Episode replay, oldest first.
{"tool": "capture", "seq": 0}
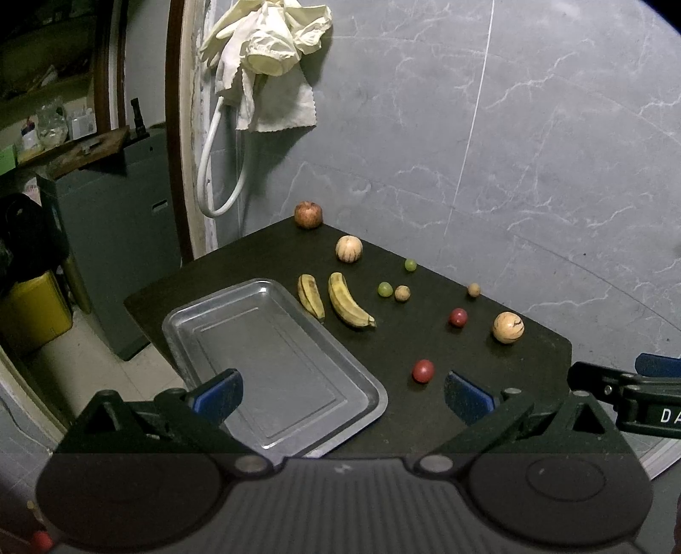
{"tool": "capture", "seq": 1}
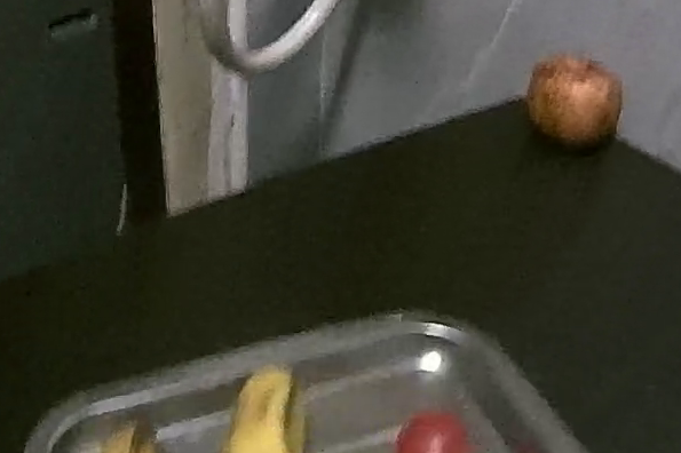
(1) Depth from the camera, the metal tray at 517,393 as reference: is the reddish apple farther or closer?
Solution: farther
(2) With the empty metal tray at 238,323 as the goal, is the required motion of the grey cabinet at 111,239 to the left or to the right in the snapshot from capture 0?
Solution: right
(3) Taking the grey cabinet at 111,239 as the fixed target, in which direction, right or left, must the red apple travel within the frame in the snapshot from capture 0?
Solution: left
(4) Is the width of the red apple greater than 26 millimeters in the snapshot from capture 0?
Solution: Yes
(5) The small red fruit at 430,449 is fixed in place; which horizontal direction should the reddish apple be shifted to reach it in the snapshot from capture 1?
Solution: left
